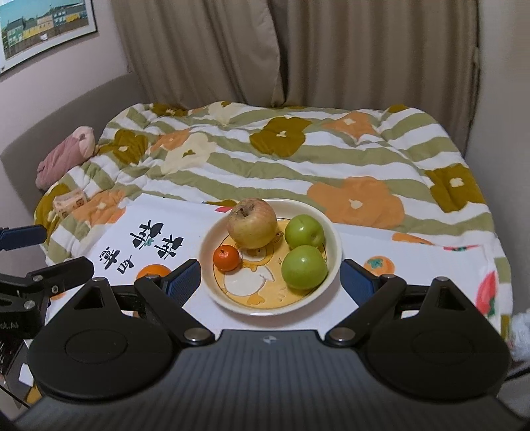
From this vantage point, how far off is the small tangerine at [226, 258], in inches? Somewhere near 12.9 inches.
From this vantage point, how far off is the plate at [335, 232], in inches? Somewhere near 13.2 inches.
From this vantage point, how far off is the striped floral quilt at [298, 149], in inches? Somewhere near 34.8 inches.
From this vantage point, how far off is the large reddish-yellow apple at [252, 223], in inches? Somewhere near 12.9 inches.
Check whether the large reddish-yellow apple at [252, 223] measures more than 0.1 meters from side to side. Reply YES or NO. NO
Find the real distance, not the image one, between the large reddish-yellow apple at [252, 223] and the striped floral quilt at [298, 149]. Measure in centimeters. I'd say 61.3 centimeters.
